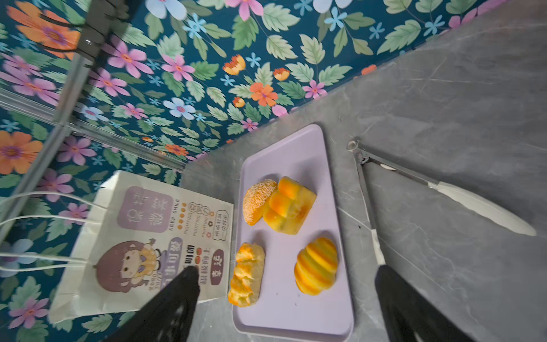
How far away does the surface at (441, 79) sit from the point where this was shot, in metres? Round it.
About 0.32m.

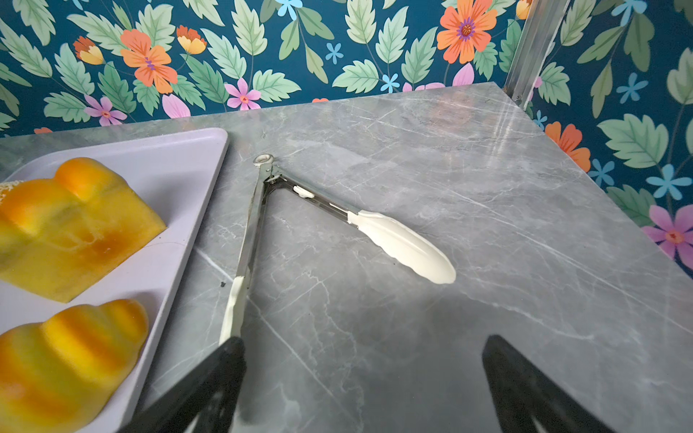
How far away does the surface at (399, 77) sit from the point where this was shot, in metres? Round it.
About 0.41m.

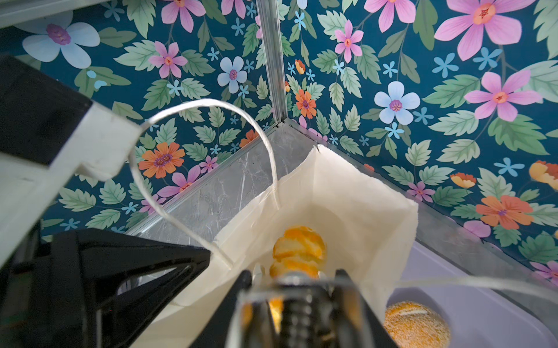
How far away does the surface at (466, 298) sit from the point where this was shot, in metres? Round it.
About 0.34m.

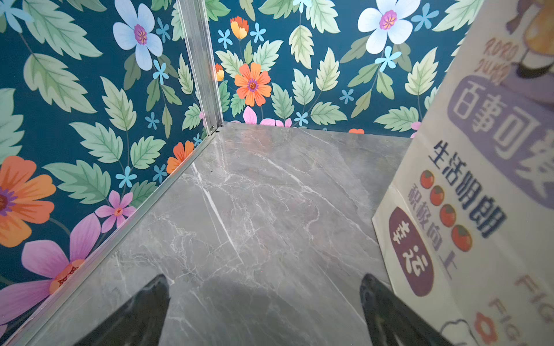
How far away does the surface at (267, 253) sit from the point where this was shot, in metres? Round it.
About 0.21m.

